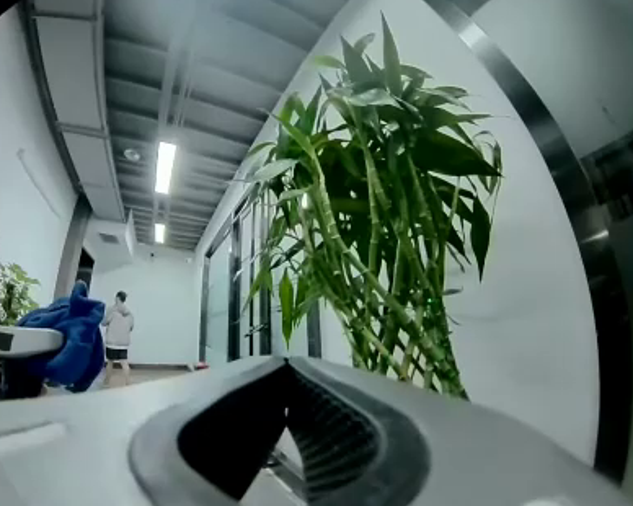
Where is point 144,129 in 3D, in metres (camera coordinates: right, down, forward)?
(-2.089, -1.501, 2.359)

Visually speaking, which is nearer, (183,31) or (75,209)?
(183,31)

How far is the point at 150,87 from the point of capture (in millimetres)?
1850

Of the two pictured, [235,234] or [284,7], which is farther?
[235,234]

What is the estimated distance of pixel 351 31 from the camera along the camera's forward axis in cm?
129.8

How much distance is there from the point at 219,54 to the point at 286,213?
219.5 cm

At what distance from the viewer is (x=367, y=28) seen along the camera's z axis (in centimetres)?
115.8

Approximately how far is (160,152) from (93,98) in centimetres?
100.7

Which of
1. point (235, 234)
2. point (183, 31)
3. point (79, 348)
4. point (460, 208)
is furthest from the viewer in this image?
point (235, 234)

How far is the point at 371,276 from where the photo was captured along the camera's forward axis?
0.42 m

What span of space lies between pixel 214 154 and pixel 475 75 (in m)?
3.12

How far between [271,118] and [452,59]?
206.9 cm

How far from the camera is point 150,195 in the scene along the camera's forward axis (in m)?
3.75

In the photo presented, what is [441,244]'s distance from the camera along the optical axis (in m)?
0.46

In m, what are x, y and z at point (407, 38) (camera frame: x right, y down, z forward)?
(0.471, -1.033, 0.929)

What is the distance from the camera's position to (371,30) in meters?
1.13

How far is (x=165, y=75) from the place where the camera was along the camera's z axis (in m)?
1.71

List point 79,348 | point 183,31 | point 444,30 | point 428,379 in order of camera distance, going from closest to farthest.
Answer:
point 79,348 < point 428,379 < point 444,30 < point 183,31

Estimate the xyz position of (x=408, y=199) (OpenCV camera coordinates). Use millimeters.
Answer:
(171, -96, 436)

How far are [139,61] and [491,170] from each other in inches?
110.25

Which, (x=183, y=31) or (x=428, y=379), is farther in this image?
(x=183, y=31)

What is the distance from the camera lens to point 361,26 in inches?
47.70

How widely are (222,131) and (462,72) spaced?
2665 millimetres
